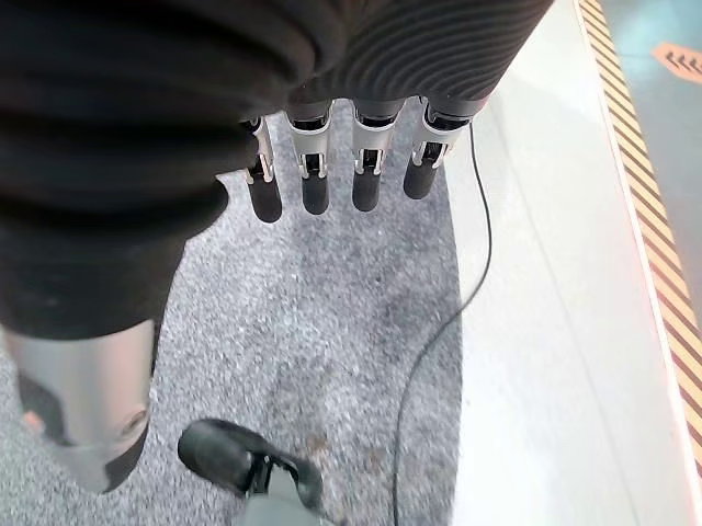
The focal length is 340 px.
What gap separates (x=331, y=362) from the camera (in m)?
0.544

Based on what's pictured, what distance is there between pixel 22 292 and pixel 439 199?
0.714 meters

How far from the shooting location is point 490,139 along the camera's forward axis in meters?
0.791

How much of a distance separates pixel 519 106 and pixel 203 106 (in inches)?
39.89

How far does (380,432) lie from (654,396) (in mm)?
525

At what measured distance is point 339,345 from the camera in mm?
555

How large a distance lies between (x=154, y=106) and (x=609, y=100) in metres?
1.252

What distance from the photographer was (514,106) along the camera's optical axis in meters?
0.849

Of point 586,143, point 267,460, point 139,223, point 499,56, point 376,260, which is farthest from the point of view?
point 586,143

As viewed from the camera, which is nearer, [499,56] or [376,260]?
[499,56]

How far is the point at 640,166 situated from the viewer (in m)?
0.843

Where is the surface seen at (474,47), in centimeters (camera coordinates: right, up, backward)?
(3.5, 5.9, -8.7)

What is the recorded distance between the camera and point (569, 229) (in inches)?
28.78

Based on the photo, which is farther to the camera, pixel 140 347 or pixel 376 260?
pixel 376 260

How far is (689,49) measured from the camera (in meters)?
1.094

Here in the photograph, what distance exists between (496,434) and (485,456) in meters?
0.039

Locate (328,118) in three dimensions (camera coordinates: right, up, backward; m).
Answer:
(-0.003, 0.063, -0.133)

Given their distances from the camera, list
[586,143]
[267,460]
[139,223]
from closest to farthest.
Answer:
1. [139,223]
2. [267,460]
3. [586,143]

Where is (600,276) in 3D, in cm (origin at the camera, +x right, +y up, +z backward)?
(53.4, 1.2, -70.2)

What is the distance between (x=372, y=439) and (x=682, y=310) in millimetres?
700

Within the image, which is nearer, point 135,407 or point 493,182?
point 135,407

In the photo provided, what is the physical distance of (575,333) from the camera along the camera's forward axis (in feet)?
2.122

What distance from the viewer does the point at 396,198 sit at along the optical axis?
0.676 metres
